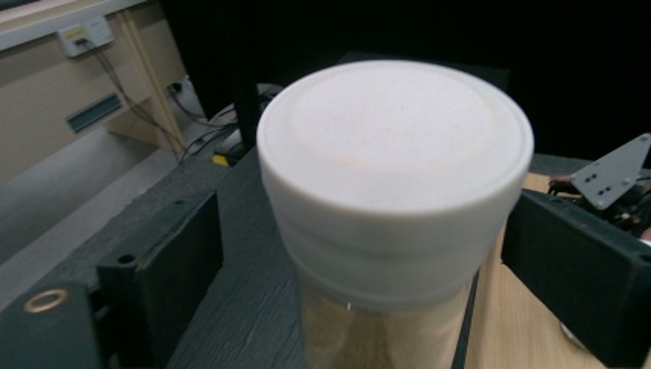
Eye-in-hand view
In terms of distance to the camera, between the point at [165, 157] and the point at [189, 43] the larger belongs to the point at [165, 157].
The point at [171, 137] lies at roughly 5 ft from the camera.
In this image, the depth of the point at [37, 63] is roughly 4 ft.
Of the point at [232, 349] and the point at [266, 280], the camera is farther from the point at [266, 280].
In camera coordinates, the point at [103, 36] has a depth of 4 ft.
